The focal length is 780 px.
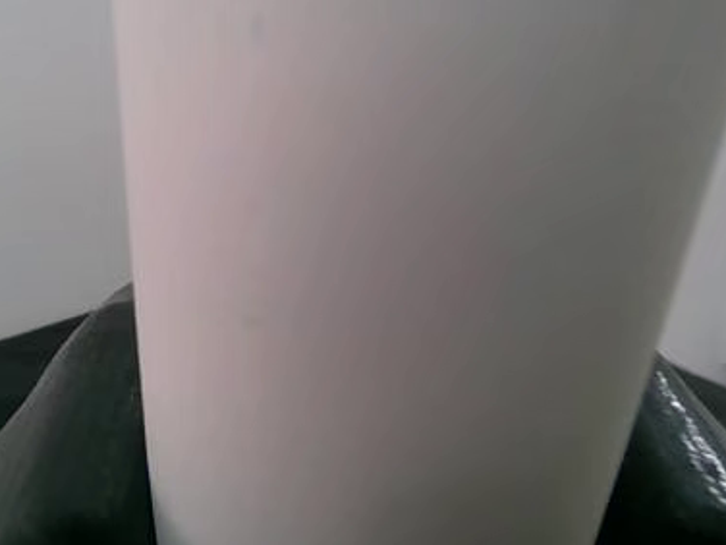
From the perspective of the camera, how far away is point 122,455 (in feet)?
0.192

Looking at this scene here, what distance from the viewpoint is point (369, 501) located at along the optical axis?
0.177 ft

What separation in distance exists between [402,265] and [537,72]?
15 millimetres

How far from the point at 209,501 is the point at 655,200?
0.038 m

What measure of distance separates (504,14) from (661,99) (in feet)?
0.042

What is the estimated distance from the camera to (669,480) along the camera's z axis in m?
0.062

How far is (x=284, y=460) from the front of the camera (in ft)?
0.174

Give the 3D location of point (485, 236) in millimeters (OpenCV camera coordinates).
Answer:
(8, -2, 52)

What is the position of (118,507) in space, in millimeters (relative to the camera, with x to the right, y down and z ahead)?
(-18, 17, 56)

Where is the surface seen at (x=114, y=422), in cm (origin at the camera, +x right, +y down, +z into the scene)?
(-2.0, 1.2, 6.0)

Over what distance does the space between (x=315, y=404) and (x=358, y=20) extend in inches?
0.97

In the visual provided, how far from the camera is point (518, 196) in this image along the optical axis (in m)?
0.052

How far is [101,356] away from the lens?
0.216 ft

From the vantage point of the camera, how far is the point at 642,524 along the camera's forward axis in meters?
0.062

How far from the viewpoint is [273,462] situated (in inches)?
2.09

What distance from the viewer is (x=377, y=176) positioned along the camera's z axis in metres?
0.050
